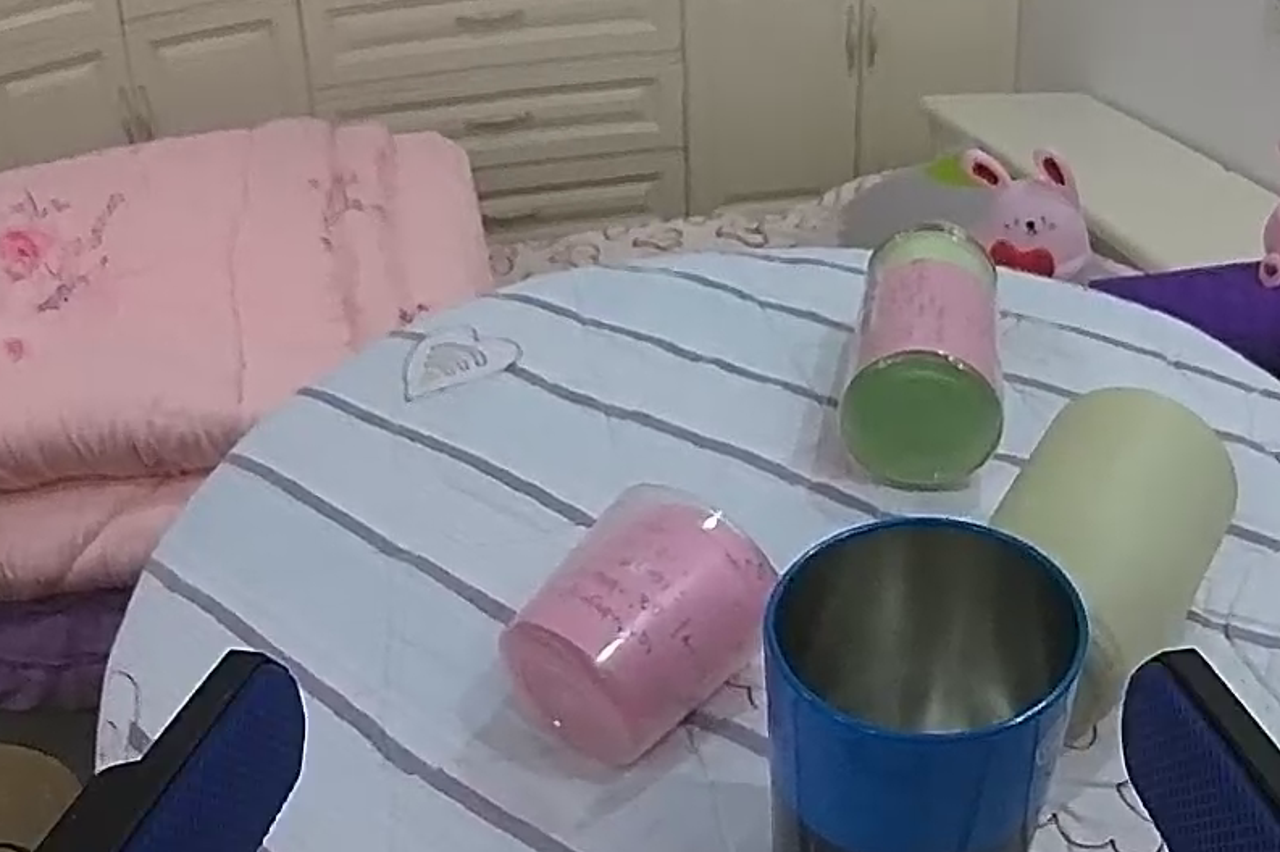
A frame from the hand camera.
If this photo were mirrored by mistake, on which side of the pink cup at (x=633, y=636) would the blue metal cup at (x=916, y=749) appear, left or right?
Left.
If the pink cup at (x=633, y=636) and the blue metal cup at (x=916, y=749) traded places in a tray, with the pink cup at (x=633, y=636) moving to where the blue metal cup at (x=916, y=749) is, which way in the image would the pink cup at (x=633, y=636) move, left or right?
Right.
